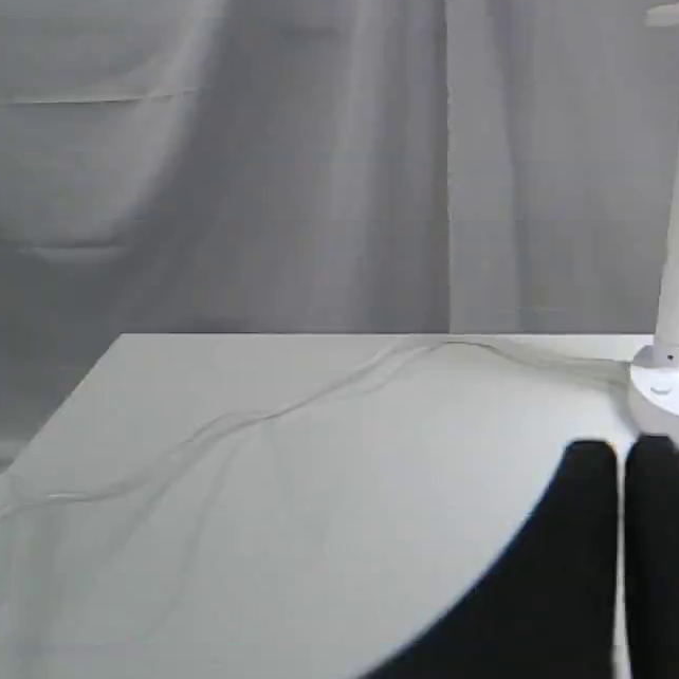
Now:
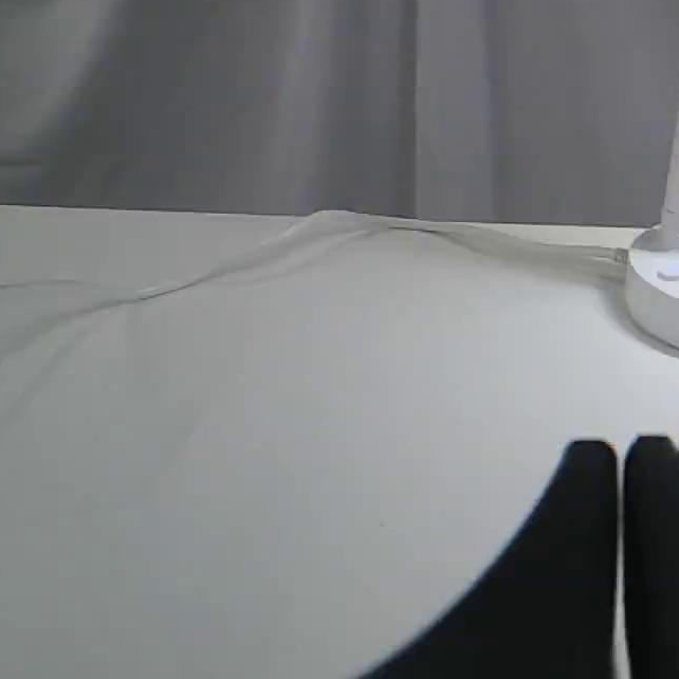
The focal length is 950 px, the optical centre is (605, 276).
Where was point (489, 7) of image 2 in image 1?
[509, 104]
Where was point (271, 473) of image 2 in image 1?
[387, 556]
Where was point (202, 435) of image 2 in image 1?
[336, 528]
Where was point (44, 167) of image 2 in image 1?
[126, 248]
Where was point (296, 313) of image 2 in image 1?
[386, 425]
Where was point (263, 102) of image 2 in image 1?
[316, 189]
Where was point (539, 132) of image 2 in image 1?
[555, 207]
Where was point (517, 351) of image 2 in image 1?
[549, 452]
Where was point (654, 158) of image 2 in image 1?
[655, 225]
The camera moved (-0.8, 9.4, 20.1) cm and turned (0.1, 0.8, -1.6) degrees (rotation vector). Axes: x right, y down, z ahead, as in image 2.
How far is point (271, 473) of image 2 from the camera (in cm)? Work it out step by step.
In image 1: (387, 556)
Lens distortion: small
With the camera's turn undone = (387, 556) rotated by (-0.1, -0.8, 1.6) degrees = (365, 552)
Shift in x = 365 - 271 = 94 px
Pixels from centre = 365 - 605 = -240 px
Depth = (focal length * move right - pixels from centre * move ahead) / shift = (950 * (-0.8) - (-240) * 20.1) / 94 = (-760 - (-4824)) / 94 = 4064 / 94 = 43.2 cm
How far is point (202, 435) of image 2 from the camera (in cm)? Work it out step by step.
In image 1: (336, 528)
Lens distortion: small
With the camera's turn undone = (336, 528) rotated by (-0.1, -0.8, 1.6) degrees = (314, 523)
Shift in x = 314 - 202 = 112 px
Pixels from centre = 314 - 605 = -291 px
Depth = (focal length * move right - pixels from centre * move ahead) / shift = (950 * (-0.8) - (-291) * 20.1) / 112 = (-760 - (-5849.1)) / 112 = 5089.1 / 112 = 45.4 cm
